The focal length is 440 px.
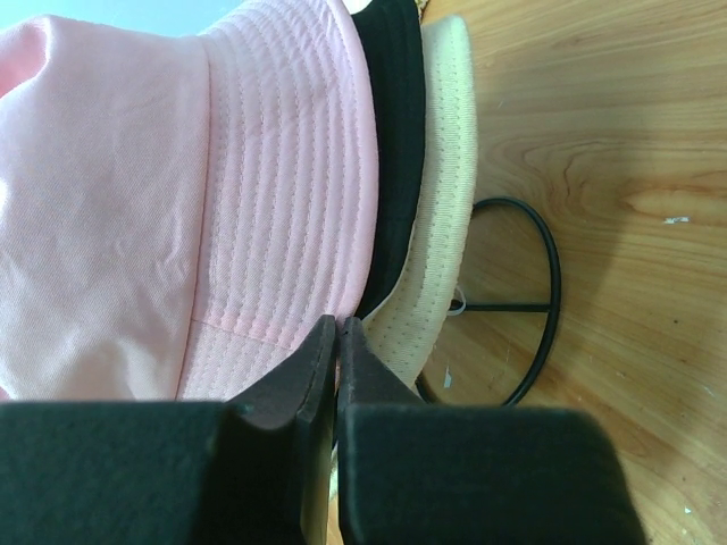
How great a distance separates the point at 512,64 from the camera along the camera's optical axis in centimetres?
30.4

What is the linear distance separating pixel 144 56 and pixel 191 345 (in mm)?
94

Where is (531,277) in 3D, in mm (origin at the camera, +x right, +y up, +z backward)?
(93, -4, -239)

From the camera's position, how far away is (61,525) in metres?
0.03

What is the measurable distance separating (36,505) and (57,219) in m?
0.13

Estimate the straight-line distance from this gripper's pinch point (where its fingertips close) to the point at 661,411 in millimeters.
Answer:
123

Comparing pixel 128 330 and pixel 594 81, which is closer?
pixel 128 330

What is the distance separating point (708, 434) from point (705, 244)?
6.7 centimetres

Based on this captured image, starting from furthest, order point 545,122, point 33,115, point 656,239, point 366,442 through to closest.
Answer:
point 545,122 > point 656,239 > point 33,115 > point 366,442

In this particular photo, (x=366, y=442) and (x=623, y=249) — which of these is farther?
(x=623, y=249)

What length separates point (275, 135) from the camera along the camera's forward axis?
5.30 inches

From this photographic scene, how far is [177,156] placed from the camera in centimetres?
13.7

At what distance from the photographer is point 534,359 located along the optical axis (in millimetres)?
220

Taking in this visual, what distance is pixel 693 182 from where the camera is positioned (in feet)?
0.56

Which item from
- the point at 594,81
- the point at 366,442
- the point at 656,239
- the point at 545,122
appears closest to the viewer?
the point at 366,442

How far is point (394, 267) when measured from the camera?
0.13 m

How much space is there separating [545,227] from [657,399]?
102mm

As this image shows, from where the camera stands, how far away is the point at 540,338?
0.22 m

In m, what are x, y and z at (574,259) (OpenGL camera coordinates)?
(0.105, 0.005, -0.215)

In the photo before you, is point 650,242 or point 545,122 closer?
point 650,242

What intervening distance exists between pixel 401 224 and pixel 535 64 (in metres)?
0.21

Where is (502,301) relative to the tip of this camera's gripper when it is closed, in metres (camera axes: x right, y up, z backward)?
(0.089, 0.001, -0.107)

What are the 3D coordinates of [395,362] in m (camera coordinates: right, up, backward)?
(0.011, -0.029, -0.137)

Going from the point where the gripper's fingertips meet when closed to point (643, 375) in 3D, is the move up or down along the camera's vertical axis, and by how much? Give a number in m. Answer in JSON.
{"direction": "down", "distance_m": 0.022}

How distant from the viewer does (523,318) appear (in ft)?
0.78

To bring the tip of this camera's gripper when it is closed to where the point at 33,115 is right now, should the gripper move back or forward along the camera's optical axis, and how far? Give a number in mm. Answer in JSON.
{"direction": "back", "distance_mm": 19}
